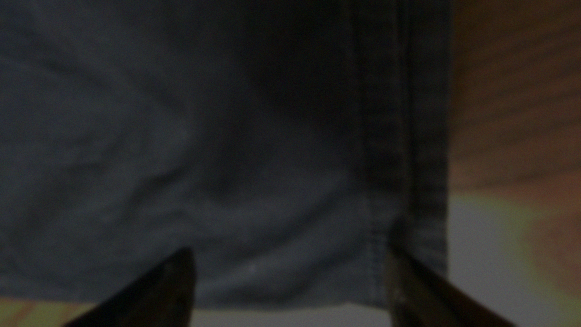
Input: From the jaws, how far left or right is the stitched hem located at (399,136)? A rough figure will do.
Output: right by 4 cm
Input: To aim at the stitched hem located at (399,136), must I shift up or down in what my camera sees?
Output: up
